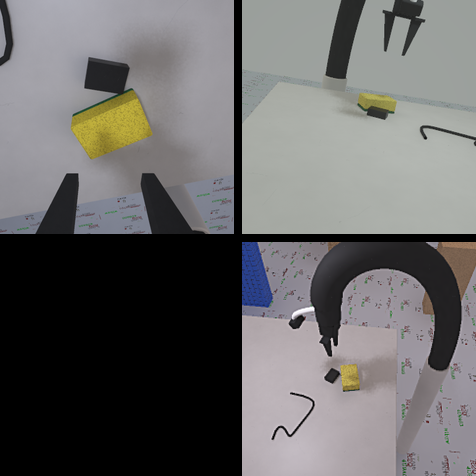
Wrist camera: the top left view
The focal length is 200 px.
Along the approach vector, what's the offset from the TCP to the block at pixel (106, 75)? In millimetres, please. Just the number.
137
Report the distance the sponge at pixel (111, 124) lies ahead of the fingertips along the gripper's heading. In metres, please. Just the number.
0.121
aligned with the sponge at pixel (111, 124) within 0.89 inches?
no
